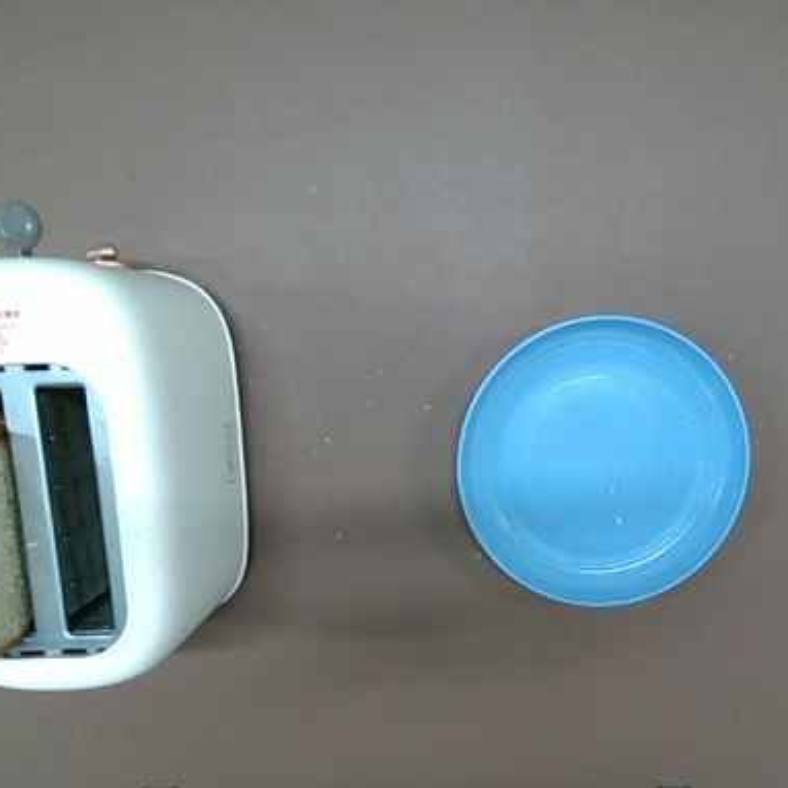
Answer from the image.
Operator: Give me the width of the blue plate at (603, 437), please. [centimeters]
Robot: 19.7 cm
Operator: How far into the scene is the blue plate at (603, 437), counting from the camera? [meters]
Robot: 0.552 m
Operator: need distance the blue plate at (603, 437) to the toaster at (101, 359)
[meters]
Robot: 0.319 m
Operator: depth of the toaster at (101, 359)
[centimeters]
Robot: 38.5 cm
